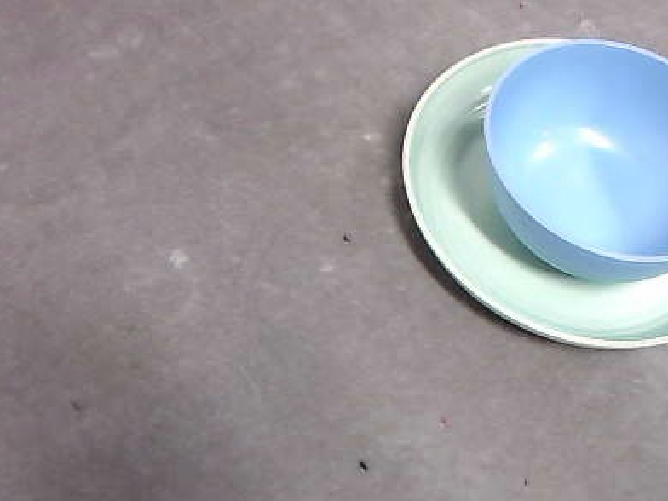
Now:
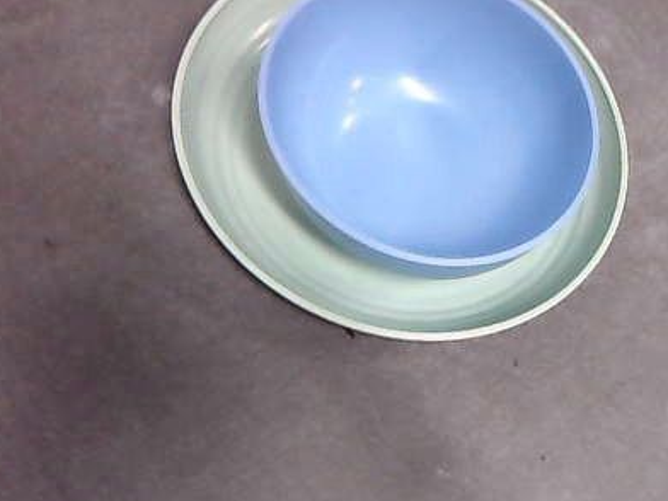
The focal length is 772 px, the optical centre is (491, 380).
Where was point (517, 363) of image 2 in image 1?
[526, 482]
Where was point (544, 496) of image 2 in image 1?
out of view
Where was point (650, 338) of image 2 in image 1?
[654, 446]
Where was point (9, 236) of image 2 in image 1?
[39, 400]
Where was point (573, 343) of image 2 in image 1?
[580, 457]
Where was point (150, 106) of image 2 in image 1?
[169, 268]
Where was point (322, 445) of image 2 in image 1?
out of view
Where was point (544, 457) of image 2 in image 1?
out of view
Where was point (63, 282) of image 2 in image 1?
[91, 440]
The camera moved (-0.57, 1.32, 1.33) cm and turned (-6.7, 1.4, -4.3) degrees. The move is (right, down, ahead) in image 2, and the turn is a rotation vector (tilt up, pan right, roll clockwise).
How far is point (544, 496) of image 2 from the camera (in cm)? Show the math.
Match in image 1: out of view, so can't triangulate
Depth: about 33.1 cm
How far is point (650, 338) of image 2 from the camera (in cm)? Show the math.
Match in image 1: (654, 446)
Lens distortion: small
Corrected for the turn = (654, 446) rotated by (6.7, -1.4, 4.3) degrees = (632, 367)
Parallax in y = 367 - 338 = 29 px
Pixels from centre = 367 - 380 = -13 px
Depth = (focal length * move down - pixels from centre * move ahead) / parallax = (772 * 1.32 - (-13) * 1.33) / 29 = (1019.04 - (-17.29)) / 29 = 1036.33 / 29 = 35.7 cm
